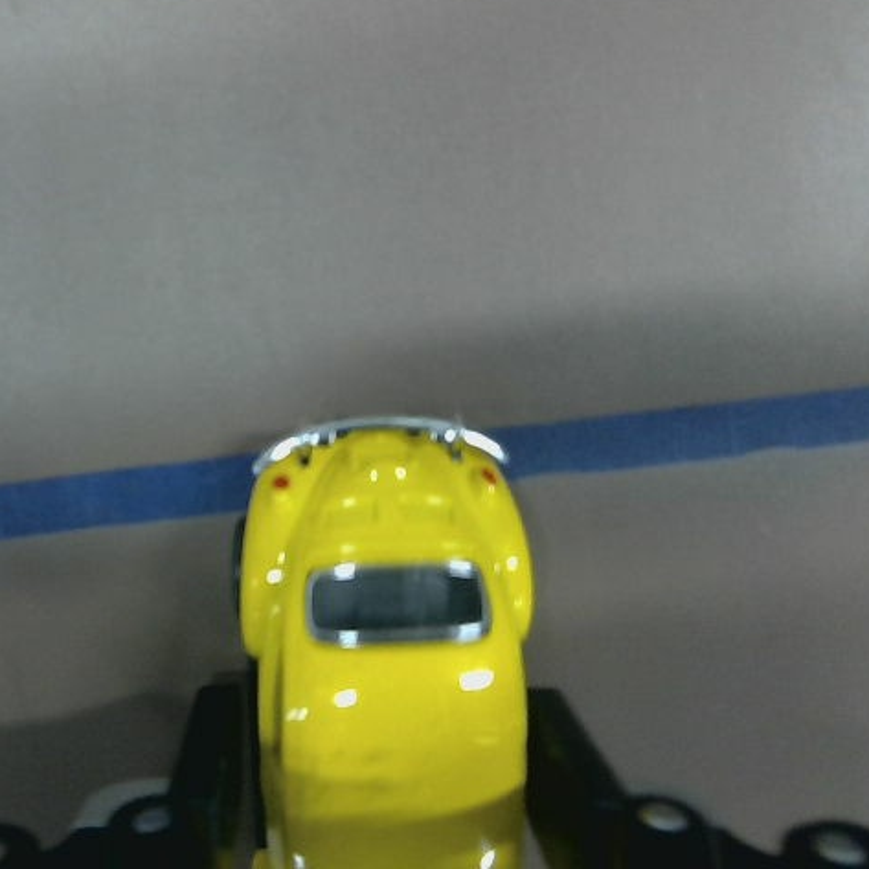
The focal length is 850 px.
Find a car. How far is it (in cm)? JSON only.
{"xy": [384, 574], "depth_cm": 13.5}
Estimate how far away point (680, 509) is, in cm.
17.5
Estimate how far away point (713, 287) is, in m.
0.173
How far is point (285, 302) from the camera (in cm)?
17.0
